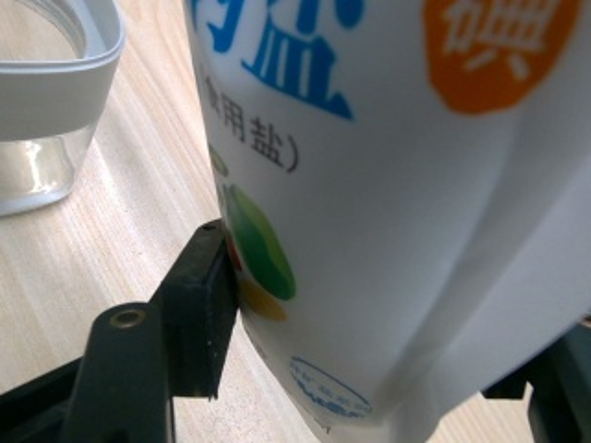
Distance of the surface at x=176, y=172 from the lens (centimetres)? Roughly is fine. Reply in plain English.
The surface at x=176, y=172 has a depth from the camera of 25 cm.

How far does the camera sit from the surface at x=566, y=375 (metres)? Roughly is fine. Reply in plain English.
Relative to the camera, the surface at x=566, y=375 sits at a depth of 0.06 m.

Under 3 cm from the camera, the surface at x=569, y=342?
no

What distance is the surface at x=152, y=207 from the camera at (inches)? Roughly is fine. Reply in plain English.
The distance between the lens and the surface at x=152, y=207 is 9 in.

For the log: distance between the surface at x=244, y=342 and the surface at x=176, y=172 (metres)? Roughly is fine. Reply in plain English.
Taking depth into account, the surface at x=244, y=342 and the surface at x=176, y=172 are 0.11 m apart.

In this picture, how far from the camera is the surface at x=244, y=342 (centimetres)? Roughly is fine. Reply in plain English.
The surface at x=244, y=342 has a depth from the camera of 23 cm.

